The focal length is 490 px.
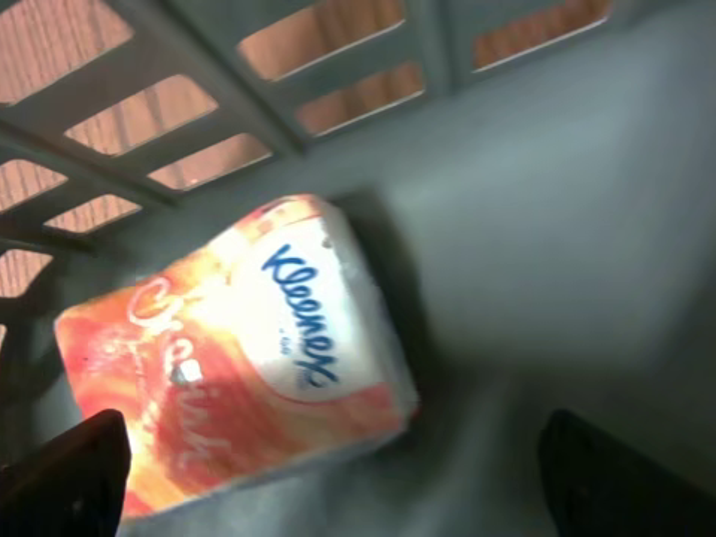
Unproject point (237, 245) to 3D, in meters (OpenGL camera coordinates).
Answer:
(-0.025, 0.005, -0.100)

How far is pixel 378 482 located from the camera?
116 millimetres

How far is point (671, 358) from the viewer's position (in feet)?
0.340

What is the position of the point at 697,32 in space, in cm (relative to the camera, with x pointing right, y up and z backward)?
(7.0, 4.9, -10.3)

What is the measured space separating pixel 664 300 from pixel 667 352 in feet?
0.036

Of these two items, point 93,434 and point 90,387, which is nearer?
point 93,434

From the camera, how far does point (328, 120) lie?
0.328 feet

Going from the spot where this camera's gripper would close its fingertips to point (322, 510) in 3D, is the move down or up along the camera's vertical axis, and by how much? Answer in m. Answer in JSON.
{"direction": "down", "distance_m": 0.026}

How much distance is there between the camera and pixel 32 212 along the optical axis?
10.3 centimetres

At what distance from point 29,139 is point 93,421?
0.051 meters

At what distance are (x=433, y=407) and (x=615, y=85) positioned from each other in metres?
0.081

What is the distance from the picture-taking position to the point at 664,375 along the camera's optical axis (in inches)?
4.08

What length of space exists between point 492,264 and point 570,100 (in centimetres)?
3.9

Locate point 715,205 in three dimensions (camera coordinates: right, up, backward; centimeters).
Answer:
(7.3, 1.3, -10.3)

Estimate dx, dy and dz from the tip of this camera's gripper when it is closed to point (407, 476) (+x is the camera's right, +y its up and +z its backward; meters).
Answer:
(0.018, -0.015, -0.019)

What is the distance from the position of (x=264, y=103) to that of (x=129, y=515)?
95 mm

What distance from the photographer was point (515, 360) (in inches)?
4.34

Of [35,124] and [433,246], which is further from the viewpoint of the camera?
[433,246]

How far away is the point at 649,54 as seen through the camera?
0.105m

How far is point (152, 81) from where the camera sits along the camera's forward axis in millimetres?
76

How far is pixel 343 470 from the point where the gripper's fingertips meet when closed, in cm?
2.8

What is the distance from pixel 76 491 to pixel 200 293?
0.042 m

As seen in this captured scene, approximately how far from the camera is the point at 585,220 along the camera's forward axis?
0.108 metres

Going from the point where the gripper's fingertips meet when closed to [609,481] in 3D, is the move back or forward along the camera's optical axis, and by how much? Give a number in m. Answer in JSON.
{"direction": "back", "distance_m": 0.023}

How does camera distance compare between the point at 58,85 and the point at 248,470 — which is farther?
the point at 248,470
